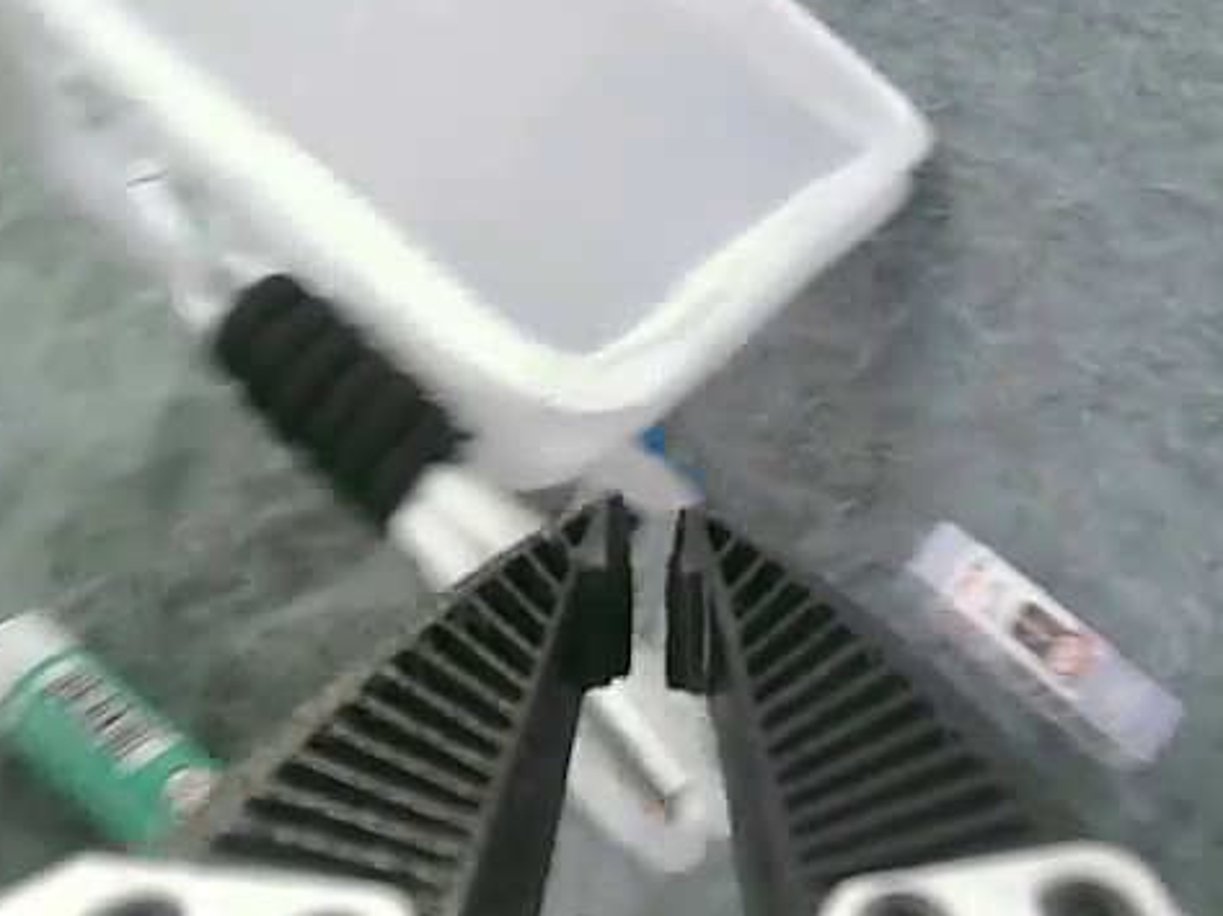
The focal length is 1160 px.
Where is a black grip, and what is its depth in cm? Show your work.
Position in the image: (345, 404)
Edges: (238, 298), (421, 481)
Apparent size = sqrt((421 - 238)**2 + (481 - 298)**2) = 259 px
Real size ~ 4.1 cm
Depth = focal length * real size / apparent size = 1160 * 4.1 / 259 = 18.4 cm
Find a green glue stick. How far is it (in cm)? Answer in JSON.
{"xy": [76, 730], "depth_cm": 21.9}
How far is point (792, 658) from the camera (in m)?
0.103
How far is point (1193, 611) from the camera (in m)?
0.259
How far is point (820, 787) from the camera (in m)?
0.089
